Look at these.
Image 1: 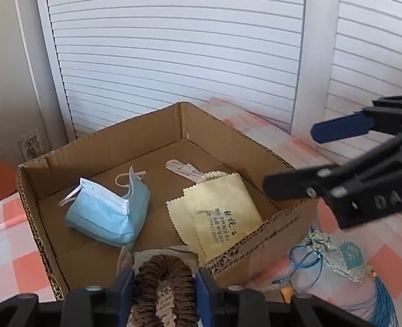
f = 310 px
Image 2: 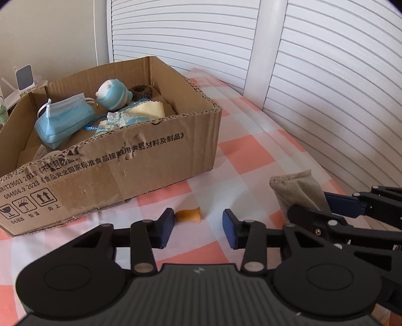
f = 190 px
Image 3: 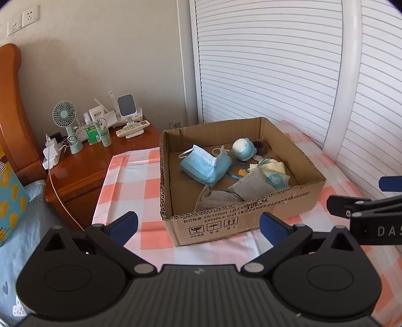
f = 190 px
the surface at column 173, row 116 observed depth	102.6 cm
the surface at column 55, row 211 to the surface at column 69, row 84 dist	54.9 cm
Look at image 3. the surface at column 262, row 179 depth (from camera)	29.9 cm
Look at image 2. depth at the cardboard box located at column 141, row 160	13.9 cm
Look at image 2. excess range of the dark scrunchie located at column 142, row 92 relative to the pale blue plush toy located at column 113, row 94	4.4 cm
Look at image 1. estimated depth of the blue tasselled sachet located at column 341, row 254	28.8 cm
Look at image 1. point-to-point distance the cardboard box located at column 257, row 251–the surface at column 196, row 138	23.1 cm
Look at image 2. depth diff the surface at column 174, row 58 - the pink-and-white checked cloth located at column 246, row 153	26.0 cm
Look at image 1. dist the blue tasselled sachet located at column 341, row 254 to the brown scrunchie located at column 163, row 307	23.8 cm
